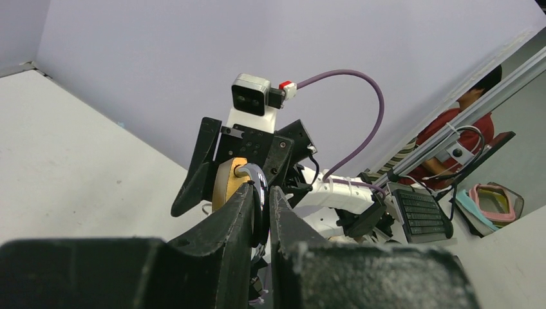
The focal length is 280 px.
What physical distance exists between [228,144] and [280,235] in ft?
0.877

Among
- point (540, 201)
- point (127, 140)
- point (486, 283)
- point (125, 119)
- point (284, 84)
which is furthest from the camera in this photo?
point (540, 201)

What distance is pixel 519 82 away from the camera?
2.150 ft

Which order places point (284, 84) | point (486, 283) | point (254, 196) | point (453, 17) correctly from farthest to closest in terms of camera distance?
point (486, 283) > point (453, 17) > point (284, 84) > point (254, 196)

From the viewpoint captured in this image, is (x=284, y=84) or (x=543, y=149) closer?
(x=284, y=84)

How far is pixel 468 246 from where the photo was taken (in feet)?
7.479

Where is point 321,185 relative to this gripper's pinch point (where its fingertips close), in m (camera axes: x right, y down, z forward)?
(0.095, 0.032, 0.353)

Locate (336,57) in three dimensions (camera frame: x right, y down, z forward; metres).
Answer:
(0.172, -0.266, 0.738)

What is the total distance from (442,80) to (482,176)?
236.3 cm

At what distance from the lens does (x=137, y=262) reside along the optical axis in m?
0.032

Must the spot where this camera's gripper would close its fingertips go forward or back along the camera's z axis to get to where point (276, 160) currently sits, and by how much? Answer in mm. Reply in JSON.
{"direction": "forward", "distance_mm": 157}

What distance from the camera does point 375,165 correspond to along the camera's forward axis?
90.1 cm

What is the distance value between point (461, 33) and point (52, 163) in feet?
3.370

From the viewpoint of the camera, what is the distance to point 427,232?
0.791 m

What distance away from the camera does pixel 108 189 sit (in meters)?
0.671

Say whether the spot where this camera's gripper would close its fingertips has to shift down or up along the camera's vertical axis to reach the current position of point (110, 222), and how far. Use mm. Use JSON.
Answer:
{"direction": "down", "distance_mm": 128}

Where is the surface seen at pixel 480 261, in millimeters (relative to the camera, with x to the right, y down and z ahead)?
(1632, 809, 2148)

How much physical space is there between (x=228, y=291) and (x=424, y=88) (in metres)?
0.850

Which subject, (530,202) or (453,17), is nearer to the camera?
(453,17)

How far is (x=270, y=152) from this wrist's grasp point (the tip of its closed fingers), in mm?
163

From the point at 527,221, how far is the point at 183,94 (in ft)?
8.718

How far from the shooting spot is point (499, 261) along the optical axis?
2.050m

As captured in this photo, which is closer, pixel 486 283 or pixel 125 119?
pixel 125 119

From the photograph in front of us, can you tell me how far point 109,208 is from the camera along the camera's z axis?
2.099 feet

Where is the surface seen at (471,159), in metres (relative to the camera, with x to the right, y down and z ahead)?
(0.508, 0.005, 0.701)

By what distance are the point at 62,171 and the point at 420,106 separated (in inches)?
36.65

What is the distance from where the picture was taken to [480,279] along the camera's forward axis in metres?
2.075
